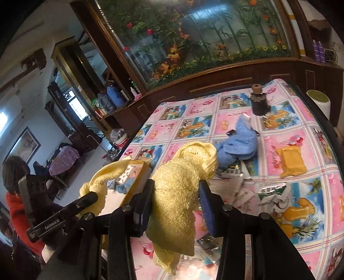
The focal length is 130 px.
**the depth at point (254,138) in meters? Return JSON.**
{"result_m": 0.20}

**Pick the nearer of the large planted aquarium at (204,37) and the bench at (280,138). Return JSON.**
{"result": "bench"}

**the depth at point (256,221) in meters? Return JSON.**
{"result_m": 0.06}

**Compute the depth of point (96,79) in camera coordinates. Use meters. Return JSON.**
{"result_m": 1.84}

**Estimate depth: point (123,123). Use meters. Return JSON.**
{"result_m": 1.84}

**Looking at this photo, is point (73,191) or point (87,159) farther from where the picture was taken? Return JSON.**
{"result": "point (87,159)"}

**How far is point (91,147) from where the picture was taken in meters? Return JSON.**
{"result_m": 3.39}

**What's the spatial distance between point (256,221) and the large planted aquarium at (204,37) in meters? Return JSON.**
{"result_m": 1.41}

